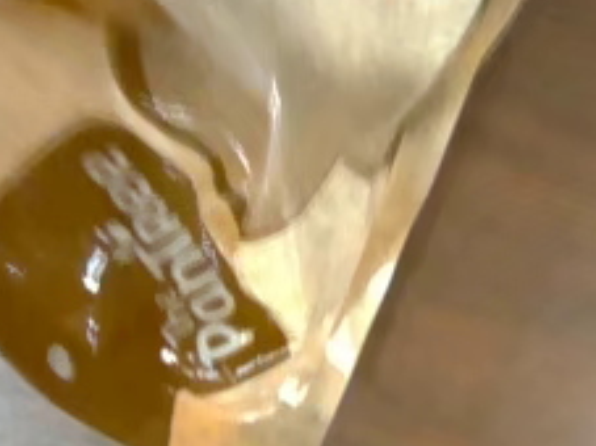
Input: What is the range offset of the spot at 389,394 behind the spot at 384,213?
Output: 0.046 m
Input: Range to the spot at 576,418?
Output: 0.240 m
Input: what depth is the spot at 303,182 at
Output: 0.182 m
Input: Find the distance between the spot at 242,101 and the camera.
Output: 0.179 m
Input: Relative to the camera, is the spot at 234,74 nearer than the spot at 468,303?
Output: Yes
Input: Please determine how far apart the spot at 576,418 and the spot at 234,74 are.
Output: 0.142 m
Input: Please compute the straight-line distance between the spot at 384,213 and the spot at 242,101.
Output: 0.045 m
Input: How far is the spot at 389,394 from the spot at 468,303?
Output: 0.039 m
